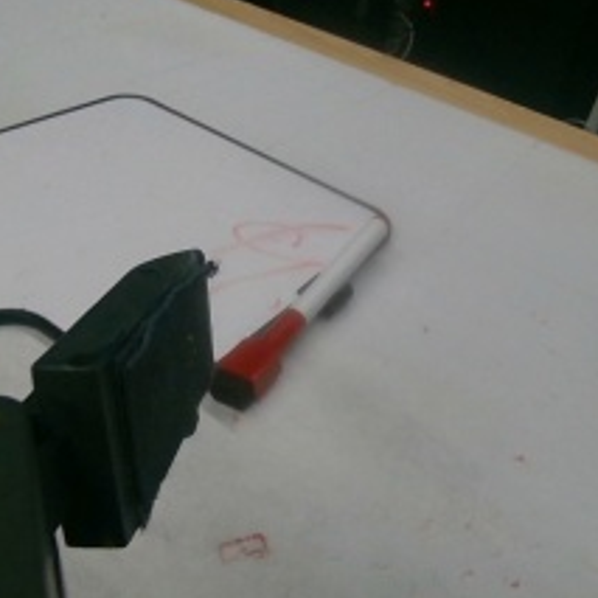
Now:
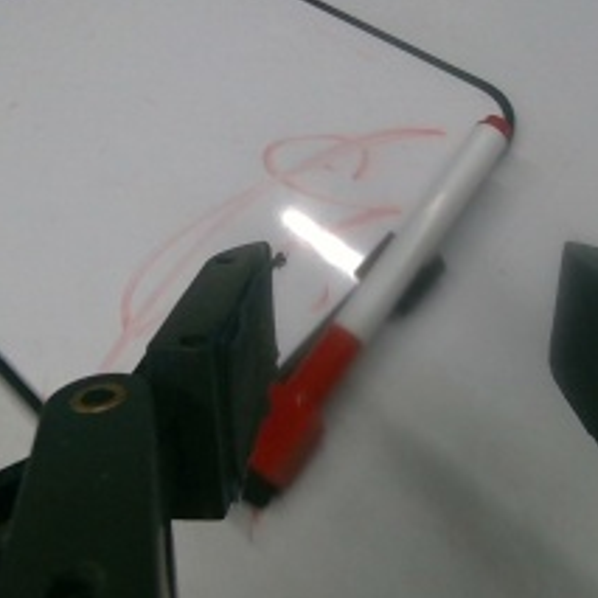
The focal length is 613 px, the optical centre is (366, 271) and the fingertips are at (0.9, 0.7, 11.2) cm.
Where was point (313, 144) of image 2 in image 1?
[265, 227]
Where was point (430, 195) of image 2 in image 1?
[342, 253]
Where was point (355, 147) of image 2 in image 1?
[292, 231]
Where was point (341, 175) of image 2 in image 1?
[285, 244]
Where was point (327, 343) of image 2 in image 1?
[284, 318]
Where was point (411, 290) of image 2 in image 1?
[332, 303]
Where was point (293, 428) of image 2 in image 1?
[265, 355]
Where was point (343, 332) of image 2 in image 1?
[296, 312]
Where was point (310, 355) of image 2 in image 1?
[275, 322]
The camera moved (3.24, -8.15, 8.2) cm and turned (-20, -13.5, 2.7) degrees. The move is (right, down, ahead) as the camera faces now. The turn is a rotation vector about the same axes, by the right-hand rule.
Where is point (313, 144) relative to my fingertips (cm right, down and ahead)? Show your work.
Match in image 1: (265, 227)
Lens distortion: small
Without the rotation = (265, 227) rotated by (20, 13.5, -2.7) degrees = (402, 0)
Disparity in y = 0 - 144 = -144 px
Pixels from centre = 0 - 271 = -271 px
Depth = (focal length * move down - pixels from centre * move ahead) / disparity = (613 * (-8.15) - (-271) * 8.2) / (-144) = (-4995.95 - (-2222.2)) / (-144) = -2773.75 / (-144) = 19.3 cm
Right of the camera = (x - centre x) * depth / focal length = (313 - 366) * 19.3 / 613 = -1.7 cm
Down from the camera = (y - centre y) * depth / focal length = (144 - 271) * 19.3 / 613 = -4.0 cm
Offset = (right, down, depth) - fingertips = (-1.7, -4.0, 19.3) - (0.9, 0.7, 11.2) = (-2.6, -4.7, 8.1) cm
Would the fingertips close on that exact spot? no
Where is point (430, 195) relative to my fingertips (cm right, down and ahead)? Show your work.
Match in image 1: (342, 253)
Lens distortion: small
Without the rotation = (342, 253) rotated by (20, 13.5, -2.7) degrees = (487, 21)
Disparity in y = 21 - 195 = -174 px
Pixels from centre = 21 - 271 = -250 px
Depth = (focal length * move down - pixels from centre * move ahead) / disparity = (613 * (-8.15) - (-250) * 8.2) / (-174) = (-4995.95 - (-2050)) / (-174) = -2945.95 / (-174) = 16.9 cm
Right of the camera = (x - centre x) * depth / focal length = (430 - 366) * 16.9 / 613 = 1.8 cm
Down from the camera = (y - centre y) * depth / focal length = (195 - 271) * 16.9 / 613 = -2.1 cm
Offset = (right, down, depth) - fingertips = (1.8, -2.1, 16.9) - (0.9, 0.7, 11.2) = (0.9, -2.8, 5.7) cm
Would the fingertips close on that exact spot? no
